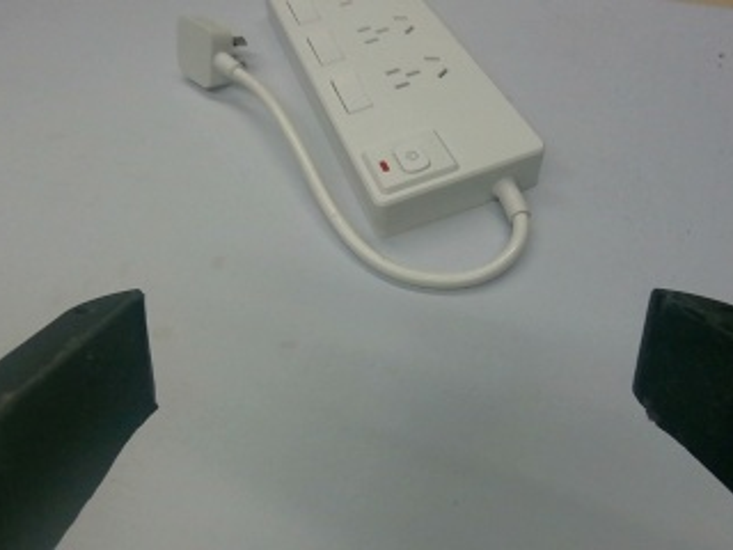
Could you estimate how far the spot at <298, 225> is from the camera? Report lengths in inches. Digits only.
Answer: 9.8
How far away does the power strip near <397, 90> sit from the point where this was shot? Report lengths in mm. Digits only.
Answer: 261
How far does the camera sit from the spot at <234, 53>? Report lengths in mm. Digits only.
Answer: 327
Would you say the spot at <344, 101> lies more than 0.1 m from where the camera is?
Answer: Yep.
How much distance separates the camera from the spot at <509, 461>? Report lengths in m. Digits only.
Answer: 0.184
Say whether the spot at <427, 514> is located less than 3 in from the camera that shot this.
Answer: Nope.
